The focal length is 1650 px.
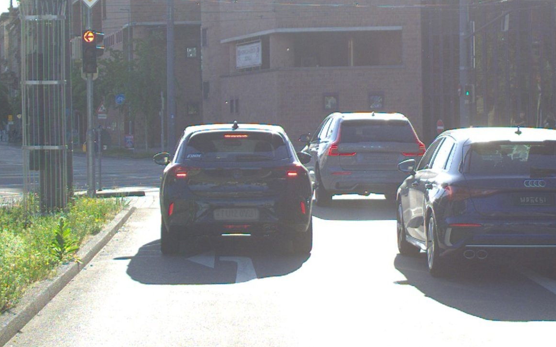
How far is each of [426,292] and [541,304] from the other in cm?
123

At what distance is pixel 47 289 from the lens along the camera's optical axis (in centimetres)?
1356

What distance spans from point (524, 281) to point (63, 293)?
14.5ft

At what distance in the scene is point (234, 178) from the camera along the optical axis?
1798cm

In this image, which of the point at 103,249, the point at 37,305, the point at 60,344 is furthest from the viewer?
the point at 103,249

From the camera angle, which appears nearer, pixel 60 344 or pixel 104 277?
pixel 60 344

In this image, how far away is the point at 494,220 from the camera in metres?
14.8

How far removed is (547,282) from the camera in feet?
50.2

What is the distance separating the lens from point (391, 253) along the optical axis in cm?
1883

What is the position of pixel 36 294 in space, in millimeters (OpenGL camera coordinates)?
(-1861, -929, -12769)

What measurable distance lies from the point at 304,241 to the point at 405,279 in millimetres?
2997

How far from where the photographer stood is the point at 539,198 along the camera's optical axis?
49.0 ft

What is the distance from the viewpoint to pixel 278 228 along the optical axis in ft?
59.5

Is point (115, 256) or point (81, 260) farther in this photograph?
point (115, 256)

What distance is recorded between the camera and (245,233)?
60.5 feet

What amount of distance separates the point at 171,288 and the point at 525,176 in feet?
10.9

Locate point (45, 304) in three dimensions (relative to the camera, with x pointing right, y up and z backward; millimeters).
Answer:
(-1758, -986, -12508)

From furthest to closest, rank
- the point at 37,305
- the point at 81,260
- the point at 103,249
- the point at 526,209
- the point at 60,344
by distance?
the point at 103,249 > the point at 81,260 > the point at 526,209 > the point at 37,305 > the point at 60,344

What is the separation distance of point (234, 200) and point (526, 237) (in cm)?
424

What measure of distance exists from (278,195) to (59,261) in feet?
11.1

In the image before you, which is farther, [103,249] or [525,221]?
[103,249]

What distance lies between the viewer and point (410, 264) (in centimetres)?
1721

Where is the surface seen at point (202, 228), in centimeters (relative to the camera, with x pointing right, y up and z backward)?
(-83, -59, -1793)
